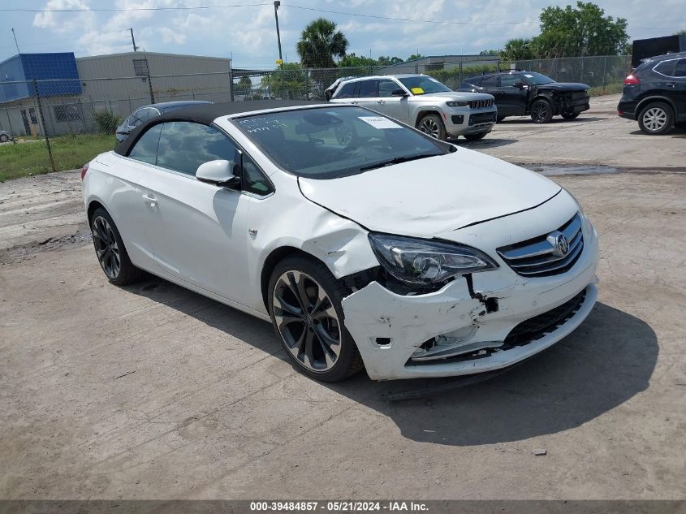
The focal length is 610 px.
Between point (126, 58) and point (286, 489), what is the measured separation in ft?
169

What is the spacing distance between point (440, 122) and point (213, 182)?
441 inches

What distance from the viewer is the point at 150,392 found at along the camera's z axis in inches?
151

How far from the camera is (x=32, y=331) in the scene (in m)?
4.96

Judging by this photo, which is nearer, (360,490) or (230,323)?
(360,490)

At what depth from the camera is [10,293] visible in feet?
19.6

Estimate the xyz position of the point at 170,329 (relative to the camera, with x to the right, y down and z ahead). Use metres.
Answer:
(-1.35, 0.56, 4.78)

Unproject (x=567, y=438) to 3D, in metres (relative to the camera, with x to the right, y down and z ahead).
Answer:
(1.09, 0.88, 2.97)

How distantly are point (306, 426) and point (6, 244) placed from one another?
6.21 metres

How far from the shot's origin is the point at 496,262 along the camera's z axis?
3.14m

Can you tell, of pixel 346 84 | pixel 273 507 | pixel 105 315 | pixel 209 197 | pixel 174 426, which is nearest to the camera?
pixel 273 507

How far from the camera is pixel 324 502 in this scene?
2.72 metres

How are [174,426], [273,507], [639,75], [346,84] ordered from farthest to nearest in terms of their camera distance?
1. [346,84]
2. [639,75]
3. [174,426]
4. [273,507]

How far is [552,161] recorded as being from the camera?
10984 mm

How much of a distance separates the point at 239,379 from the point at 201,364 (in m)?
0.39

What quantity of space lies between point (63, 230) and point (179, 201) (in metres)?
4.82

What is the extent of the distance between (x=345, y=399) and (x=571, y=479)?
132cm

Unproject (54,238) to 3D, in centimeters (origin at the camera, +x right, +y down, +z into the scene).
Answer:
(-380, -25, 809)

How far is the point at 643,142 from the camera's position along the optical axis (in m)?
12.5

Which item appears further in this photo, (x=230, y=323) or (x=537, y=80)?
(x=537, y=80)

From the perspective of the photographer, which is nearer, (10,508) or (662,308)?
(10,508)

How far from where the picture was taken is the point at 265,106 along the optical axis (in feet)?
15.8

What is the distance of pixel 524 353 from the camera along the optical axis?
3.24m
